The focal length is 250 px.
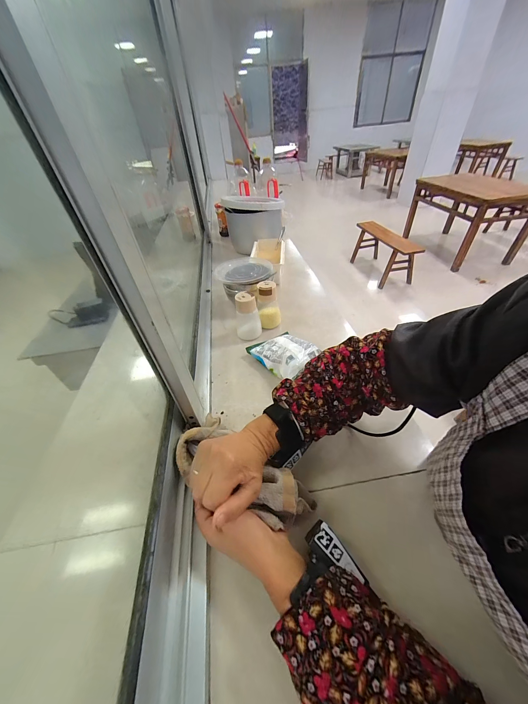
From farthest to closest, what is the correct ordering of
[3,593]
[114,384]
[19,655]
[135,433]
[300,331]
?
[300,331], [114,384], [135,433], [3,593], [19,655]

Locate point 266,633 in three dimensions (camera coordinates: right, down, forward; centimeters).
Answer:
(0.2, 29.8, 26.7)

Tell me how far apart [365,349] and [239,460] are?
0.210 metres

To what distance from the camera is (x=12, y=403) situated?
1.274 m

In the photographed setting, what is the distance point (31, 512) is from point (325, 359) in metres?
0.491

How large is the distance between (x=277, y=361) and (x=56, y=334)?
1.084m

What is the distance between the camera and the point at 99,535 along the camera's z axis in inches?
13.39

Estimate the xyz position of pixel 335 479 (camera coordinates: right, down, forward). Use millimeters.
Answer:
(106, 189, 372)

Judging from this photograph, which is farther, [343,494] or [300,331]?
[300,331]

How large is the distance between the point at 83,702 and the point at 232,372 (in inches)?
17.25

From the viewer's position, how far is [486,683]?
0.780ft

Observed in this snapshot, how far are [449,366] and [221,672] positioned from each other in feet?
1.227

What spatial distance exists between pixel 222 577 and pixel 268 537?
0.278ft

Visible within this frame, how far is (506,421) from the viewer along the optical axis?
0.649ft

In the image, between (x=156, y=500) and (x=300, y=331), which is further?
(x=300, y=331)

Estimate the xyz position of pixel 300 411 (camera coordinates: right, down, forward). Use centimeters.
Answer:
(4.8, 7.8, 33.3)

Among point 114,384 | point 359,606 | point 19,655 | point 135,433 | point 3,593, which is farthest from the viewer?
point 114,384

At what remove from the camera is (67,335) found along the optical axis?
1.110 m

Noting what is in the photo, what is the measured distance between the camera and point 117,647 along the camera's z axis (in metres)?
0.275

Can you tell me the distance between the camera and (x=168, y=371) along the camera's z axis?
1.081 ft

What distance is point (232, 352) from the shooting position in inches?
23.60

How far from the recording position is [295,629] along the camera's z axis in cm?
21.3
